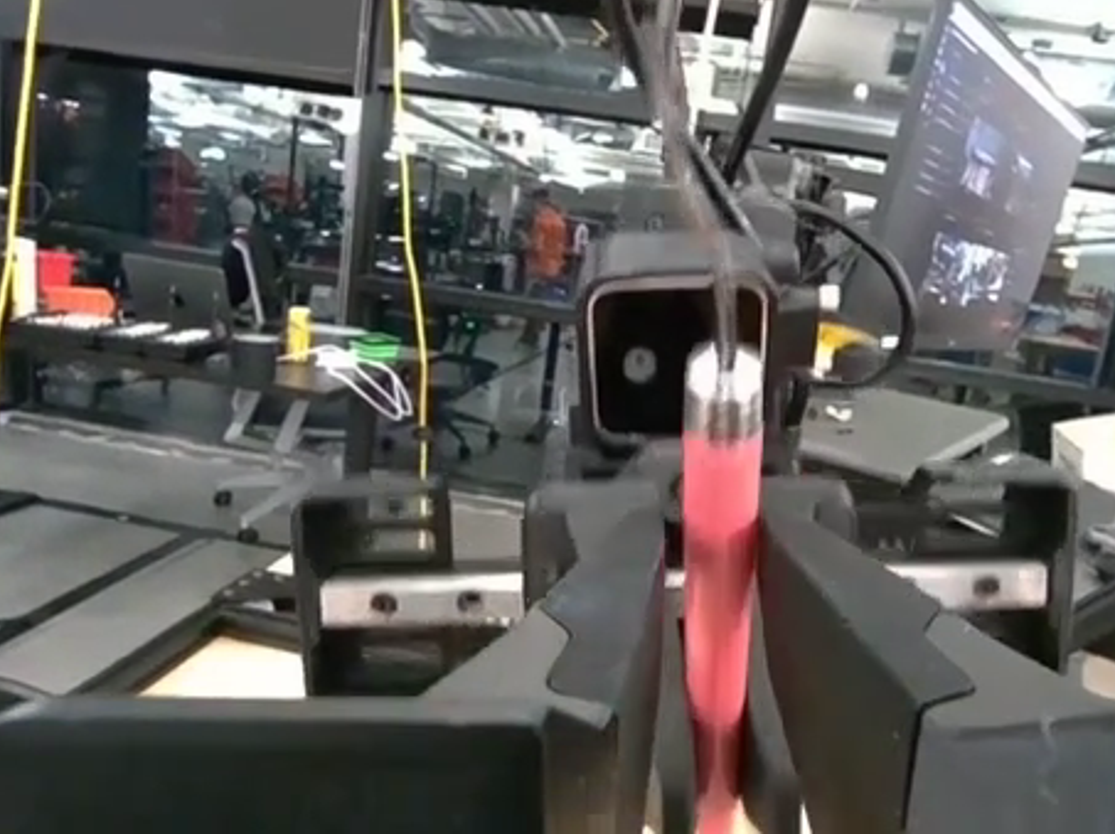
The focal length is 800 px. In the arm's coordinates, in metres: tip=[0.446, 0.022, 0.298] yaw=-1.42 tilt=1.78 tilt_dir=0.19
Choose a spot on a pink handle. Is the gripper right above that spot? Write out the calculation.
Pink handle: at (717, 665)
Spot straight below the gripper: (691, 614)
Error right in the picture ≈ 0.005 m
Error up in the picture ≈ -0.002 m
Picture right, in the arm's axes = (cos(yaw), sin(yaw)) = (cos(-1.42), sin(-1.42)) = (0.150, -0.989)
Picture up, in the arm's axes = (-sin(yaw), cos(yaw)) = (0.989, 0.150)
Move = error right * picture right + error up * picture up = 0.005 * (0.150, -0.989) + (-0.002) * (0.989, 0.150) = (-0.001, -0.005) m
Target = tip + move = (0.446, 0.022) + (-0.001, -0.005) = (0.445, 0.017) m
Length of the move = sqrt((-0.001)^2 + (-0.005)^2) = 0.005 m
Lined up (within 0.02 m)? 0.005 < 0.02, so yes
